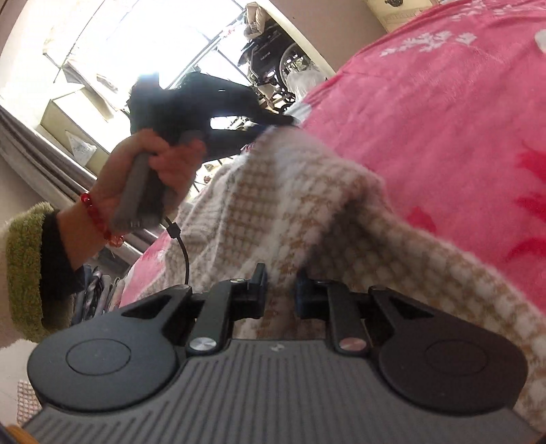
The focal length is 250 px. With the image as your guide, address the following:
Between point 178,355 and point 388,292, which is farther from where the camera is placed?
point 388,292

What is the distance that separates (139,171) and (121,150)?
3.2 centimetres

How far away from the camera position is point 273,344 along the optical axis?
0.195ft

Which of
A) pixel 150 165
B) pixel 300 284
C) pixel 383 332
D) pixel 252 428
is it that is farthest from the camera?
pixel 150 165

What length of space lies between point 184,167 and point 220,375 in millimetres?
200

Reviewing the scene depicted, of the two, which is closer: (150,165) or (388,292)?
(388,292)

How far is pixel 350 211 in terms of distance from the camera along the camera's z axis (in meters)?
0.136

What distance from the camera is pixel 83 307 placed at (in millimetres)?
469

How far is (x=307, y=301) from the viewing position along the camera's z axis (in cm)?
9.4

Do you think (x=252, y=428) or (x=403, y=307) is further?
(x=403, y=307)

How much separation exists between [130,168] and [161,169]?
0.110ft

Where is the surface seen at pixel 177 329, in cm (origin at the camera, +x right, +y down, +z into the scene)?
(-3.3, 3.4, 7.2)

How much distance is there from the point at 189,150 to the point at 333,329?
0.201m

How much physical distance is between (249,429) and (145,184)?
20.8 cm

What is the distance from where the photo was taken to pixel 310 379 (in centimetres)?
4.8

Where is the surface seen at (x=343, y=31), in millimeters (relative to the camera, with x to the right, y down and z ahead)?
(353, -1063, 1099)

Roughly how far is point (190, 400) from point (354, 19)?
1601 millimetres

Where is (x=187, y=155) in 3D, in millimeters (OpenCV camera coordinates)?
(-83, -61, 215)

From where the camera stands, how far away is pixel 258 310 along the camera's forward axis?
3.78 inches

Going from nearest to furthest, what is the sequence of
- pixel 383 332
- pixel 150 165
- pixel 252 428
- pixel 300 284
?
pixel 252 428
pixel 383 332
pixel 300 284
pixel 150 165

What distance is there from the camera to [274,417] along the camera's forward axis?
3.8cm

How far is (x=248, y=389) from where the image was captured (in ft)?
0.146

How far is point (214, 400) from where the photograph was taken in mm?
41
